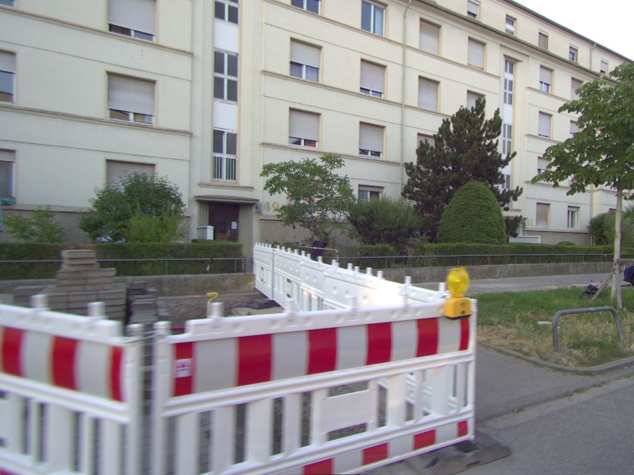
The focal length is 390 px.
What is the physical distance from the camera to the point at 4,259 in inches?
303

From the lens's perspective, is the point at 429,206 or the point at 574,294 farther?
the point at 429,206

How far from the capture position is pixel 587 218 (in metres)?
27.2

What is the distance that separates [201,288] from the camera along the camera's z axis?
901 centimetres

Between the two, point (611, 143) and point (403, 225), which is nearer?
point (611, 143)

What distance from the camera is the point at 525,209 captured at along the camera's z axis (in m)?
25.5

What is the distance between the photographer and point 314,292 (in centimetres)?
517

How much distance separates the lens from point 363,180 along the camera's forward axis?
1938cm

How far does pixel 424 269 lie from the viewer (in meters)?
12.2

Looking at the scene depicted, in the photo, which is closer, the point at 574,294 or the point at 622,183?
the point at 622,183

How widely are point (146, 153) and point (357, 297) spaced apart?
13353 millimetres

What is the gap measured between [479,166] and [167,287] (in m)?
13.4

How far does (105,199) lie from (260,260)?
619 centimetres

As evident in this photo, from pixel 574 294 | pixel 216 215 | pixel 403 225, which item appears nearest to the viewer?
pixel 574 294

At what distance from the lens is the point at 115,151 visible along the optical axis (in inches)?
571

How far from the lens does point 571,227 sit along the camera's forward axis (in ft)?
93.4

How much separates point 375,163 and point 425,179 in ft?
9.89

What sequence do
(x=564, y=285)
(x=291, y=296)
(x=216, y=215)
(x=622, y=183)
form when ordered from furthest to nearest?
(x=216, y=215) > (x=564, y=285) > (x=622, y=183) > (x=291, y=296)

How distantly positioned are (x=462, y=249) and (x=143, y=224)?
9888mm

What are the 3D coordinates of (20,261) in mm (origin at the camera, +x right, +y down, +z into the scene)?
(-5625, 431, 7760)

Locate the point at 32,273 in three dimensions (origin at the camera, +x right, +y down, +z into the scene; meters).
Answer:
(-5.51, 0.68, 7.89)

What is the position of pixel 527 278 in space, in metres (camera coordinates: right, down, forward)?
(7.42, 1.39, 13.37)

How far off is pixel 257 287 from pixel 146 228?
3002 mm
